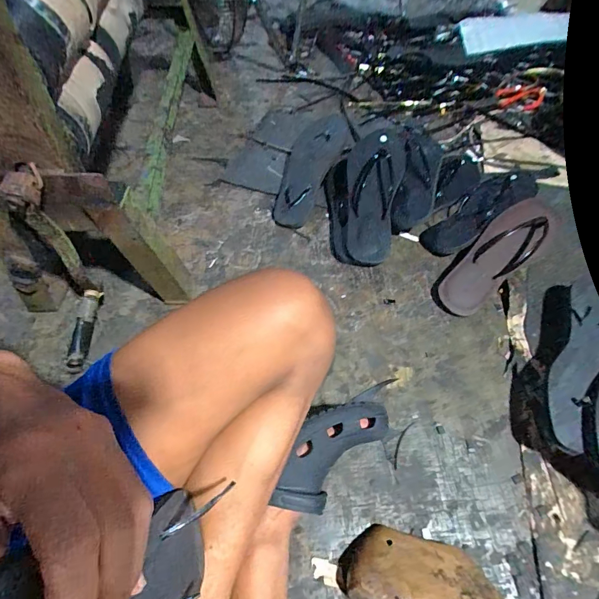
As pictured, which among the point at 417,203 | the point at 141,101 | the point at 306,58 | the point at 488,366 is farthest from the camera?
the point at 306,58

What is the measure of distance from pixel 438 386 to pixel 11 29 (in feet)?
2.023

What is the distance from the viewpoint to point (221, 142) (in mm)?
847

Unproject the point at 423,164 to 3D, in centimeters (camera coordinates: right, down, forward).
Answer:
(22.7, -24.7, 69.1)

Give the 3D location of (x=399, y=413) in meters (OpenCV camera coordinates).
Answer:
(0.133, 0.153, 0.505)

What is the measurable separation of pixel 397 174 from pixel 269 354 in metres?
0.481

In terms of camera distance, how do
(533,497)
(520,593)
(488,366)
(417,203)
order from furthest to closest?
1. (417,203)
2. (488,366)
3. (533,497)
4. (520,593)

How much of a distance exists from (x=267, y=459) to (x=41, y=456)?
0.211 metres

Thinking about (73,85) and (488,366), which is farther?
(488,366)

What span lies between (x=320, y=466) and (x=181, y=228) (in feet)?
1.602

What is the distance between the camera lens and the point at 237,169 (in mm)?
782

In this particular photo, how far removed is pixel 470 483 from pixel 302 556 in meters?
0.220

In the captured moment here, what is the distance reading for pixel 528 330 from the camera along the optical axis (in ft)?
1.853

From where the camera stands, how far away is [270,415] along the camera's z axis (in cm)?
32.2

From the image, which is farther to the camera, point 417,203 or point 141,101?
point 141,101

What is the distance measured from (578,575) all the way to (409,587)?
198mm

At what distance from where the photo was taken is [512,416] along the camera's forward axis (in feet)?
1.644

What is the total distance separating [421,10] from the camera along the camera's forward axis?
101.6 centimetres

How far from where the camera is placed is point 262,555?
1.207 ft

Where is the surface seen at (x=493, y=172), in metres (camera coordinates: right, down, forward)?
(0.372, -0.244, 0.725)

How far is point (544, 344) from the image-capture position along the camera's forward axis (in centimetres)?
54.0

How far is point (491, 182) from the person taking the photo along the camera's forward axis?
69.6 cm
